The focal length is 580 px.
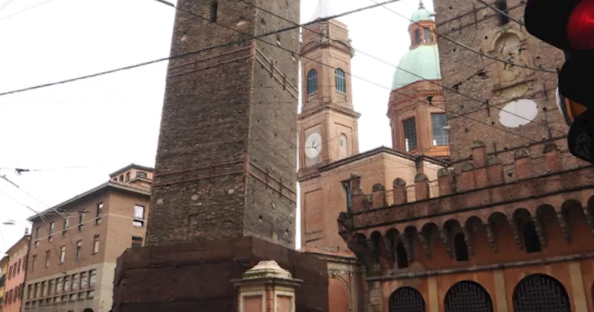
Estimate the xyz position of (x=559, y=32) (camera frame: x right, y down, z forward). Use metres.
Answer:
(1.32, -0.62, 2.90)

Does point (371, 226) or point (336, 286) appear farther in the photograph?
point (336, 286)

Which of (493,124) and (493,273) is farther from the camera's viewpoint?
(493,124)

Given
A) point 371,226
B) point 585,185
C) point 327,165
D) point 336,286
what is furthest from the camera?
point 327,165

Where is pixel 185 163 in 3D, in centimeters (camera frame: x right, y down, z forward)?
(-441, 28, 2282)

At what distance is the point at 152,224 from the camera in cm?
2252

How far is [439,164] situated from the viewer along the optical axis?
4092cm

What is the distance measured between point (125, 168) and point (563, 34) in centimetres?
5187

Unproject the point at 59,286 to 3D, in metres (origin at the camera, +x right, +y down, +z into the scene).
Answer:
(-17.92, 9.81, 43.76)

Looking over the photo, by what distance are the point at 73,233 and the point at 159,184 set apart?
2510 cm

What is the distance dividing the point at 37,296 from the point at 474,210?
129 feet

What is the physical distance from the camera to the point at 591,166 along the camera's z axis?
1763cm

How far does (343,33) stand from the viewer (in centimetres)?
5577

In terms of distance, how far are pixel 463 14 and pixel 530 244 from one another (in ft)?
35.9

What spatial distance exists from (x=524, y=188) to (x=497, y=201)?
0.93 metres

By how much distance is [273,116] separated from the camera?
2421 cm

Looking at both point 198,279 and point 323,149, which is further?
point 323,149

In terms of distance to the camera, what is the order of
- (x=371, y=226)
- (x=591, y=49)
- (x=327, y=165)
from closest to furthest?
(x=591, y=49)
(x=371, y=226)
(x=327, y=165)

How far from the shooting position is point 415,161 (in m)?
39.7

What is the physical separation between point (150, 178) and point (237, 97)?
1158 inches

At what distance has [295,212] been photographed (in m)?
25.3

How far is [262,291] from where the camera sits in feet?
54.5

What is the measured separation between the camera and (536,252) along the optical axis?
1896 cm
